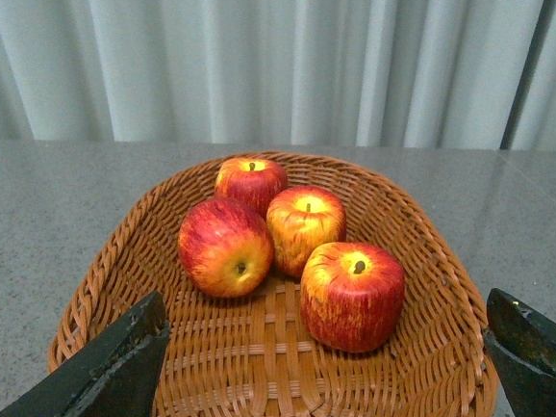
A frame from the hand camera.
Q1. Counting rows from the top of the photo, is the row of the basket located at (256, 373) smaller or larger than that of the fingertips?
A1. larger

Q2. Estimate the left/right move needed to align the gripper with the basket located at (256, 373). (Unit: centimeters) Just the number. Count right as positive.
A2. -2.7

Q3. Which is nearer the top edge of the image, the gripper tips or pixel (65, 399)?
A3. the gripper tips

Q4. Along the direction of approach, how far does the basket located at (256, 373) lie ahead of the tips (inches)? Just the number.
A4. 3.4

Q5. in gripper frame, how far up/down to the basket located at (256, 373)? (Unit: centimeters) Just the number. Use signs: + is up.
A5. -14.3

